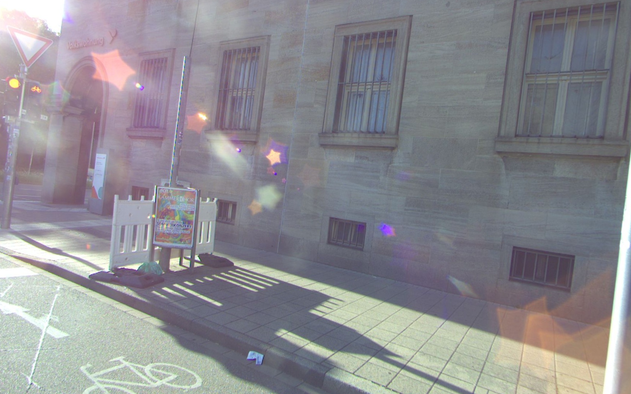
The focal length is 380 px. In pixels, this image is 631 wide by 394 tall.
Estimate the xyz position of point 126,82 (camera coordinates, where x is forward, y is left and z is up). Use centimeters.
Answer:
(1170, 580, 340)

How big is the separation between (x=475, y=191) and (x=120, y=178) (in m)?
10.0

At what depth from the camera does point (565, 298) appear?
5659 millimetres

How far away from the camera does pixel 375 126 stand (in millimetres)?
7285

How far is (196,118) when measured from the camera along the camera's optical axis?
9971mm

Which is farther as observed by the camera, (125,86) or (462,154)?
(125,86)

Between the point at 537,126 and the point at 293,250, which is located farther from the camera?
the point at 293,250

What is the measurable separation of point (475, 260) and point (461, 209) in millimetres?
833

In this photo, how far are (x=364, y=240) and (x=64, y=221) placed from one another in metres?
7.97

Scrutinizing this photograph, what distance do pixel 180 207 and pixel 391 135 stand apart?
3.93 metres

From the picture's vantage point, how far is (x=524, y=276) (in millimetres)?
6046

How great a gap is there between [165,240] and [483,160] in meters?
5.24

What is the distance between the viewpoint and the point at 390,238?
279 inches

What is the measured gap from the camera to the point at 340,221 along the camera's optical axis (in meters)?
7.77

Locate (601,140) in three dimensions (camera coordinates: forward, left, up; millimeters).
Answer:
(5731, -4261, 809)

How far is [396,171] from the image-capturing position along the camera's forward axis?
714 cm

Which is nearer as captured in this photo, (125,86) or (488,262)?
(488,262)

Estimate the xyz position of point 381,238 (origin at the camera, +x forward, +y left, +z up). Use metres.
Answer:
(7.19, -1.24, -0.76)

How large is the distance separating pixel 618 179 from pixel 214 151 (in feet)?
26.3

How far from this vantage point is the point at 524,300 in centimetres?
593

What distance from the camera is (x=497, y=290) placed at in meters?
6.12

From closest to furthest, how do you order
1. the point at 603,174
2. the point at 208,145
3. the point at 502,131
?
1. the point at 603,174
2. the point at 502,131
3. the point at 208,145

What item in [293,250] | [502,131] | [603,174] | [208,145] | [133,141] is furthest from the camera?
[133,141]
